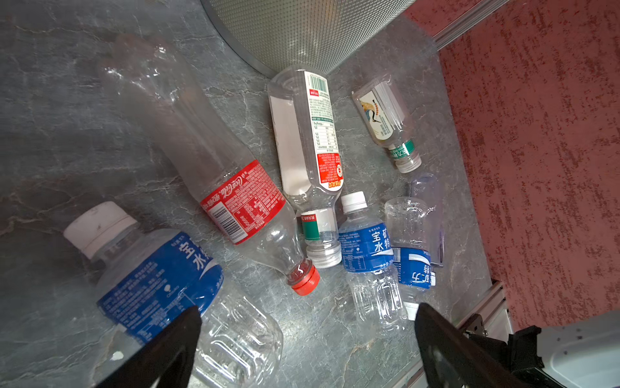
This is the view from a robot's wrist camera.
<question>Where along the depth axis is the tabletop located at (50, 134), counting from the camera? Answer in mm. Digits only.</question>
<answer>161</answer>
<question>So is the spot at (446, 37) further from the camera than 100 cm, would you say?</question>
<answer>No</answer>
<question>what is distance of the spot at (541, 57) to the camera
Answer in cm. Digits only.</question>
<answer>55</answer>
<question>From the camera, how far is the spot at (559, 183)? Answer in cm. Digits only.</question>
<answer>53</answer>
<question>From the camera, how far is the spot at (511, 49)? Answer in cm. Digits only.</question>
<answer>60</answer>
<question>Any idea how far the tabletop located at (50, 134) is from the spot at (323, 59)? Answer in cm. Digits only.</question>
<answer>26</answer>
